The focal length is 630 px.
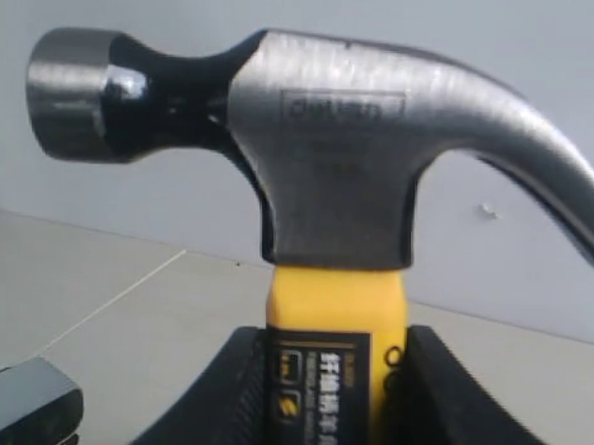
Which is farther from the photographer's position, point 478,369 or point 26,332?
point 26,332

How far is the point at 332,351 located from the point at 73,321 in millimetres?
800

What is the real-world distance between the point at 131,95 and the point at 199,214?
778 millimetres

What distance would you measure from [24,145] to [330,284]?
1.12m

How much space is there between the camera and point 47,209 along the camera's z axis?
46.49 inches

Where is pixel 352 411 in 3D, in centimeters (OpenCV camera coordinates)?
(0.9, 3.0, 10.0)

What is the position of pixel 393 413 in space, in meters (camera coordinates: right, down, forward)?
(0.016, 0.031, 0.102)

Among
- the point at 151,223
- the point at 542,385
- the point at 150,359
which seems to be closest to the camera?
the point at 542,385

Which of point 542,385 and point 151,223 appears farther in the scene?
point 151,223

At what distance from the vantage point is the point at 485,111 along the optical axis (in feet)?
0.31

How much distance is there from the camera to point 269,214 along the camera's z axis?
98 millimetres

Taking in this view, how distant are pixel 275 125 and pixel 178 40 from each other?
66.0cm

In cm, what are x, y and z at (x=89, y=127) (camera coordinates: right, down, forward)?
(-3.1, -1.4, 9.6)

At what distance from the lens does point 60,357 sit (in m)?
0.77

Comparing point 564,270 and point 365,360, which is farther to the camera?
point 564,270

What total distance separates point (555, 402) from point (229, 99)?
0.50 metres

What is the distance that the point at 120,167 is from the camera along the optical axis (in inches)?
37.03

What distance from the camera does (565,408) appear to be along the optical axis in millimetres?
498

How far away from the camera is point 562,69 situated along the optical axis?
17.48 inches

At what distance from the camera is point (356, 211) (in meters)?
0.10

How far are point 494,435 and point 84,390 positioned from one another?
0.68 m

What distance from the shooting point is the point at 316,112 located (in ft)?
0.30

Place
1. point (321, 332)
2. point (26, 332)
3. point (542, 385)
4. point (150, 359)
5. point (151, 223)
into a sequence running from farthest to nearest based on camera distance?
1. point (151, 223)
2. point (26, 332)
3. point (150, 359)
4. point (542, 385)
5. point (321, 332)
